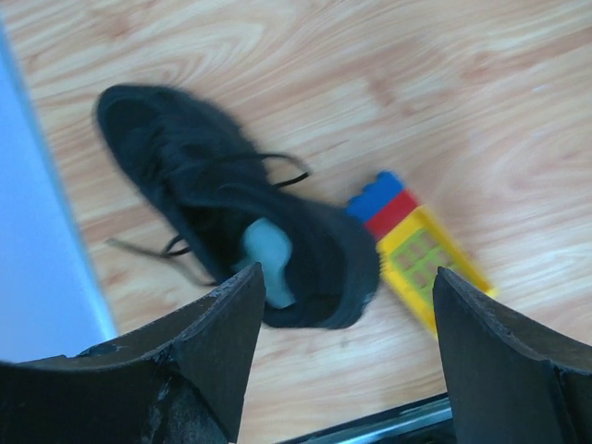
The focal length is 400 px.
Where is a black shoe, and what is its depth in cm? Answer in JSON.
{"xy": [182, 152], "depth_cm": 27.9}
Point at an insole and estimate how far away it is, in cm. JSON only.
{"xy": [267, 247], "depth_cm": 25.8}
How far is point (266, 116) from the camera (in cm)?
37.2
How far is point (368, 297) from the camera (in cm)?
29.5
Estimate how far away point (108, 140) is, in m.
0.31
